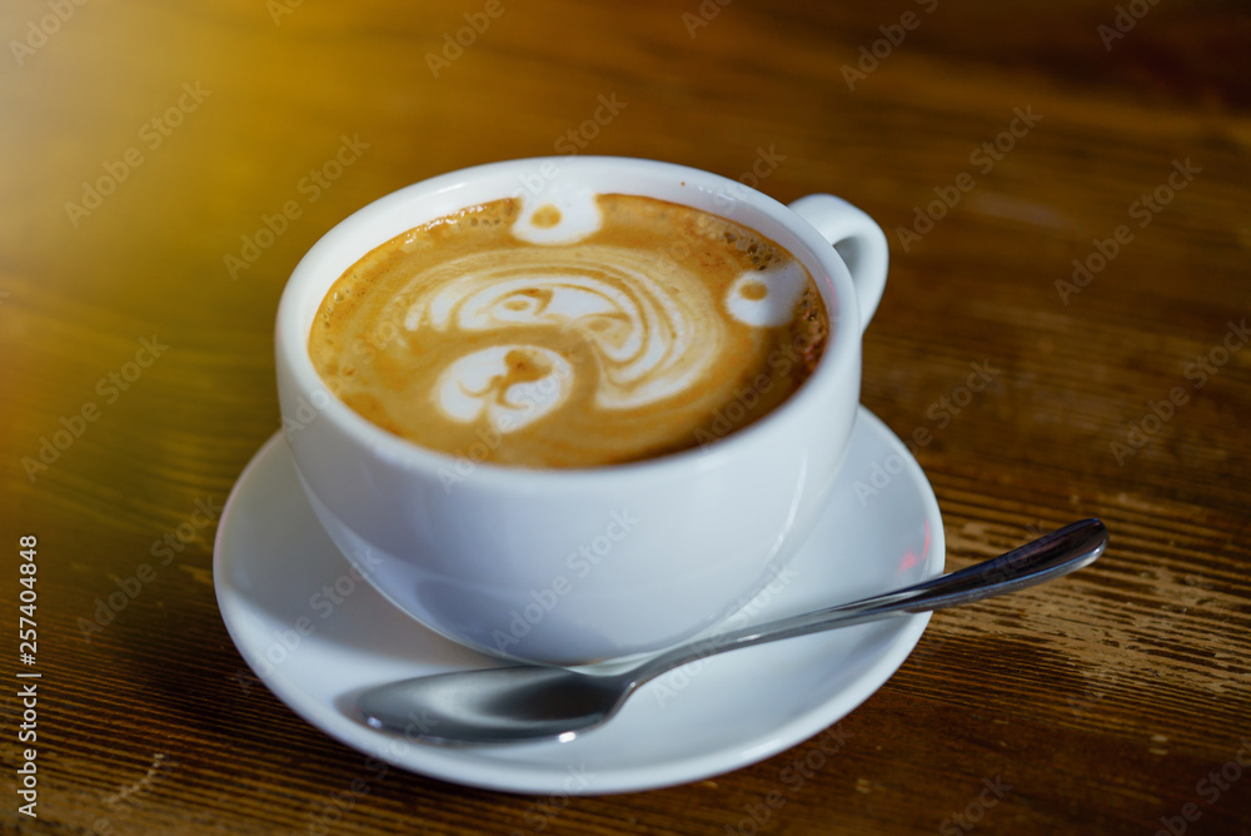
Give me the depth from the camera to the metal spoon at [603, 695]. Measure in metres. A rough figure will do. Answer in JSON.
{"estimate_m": 0.33}
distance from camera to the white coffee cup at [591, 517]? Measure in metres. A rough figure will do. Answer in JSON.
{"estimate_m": 0.31}
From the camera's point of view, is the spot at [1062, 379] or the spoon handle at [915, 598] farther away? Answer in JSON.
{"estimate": "spot at [1062, 379]"}
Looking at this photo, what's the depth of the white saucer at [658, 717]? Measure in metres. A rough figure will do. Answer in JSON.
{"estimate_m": 0.33}
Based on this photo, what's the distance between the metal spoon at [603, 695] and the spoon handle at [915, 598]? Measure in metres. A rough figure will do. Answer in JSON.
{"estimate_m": 0.06}
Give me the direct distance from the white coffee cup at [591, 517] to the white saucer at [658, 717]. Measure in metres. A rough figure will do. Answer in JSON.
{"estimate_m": 0.04}
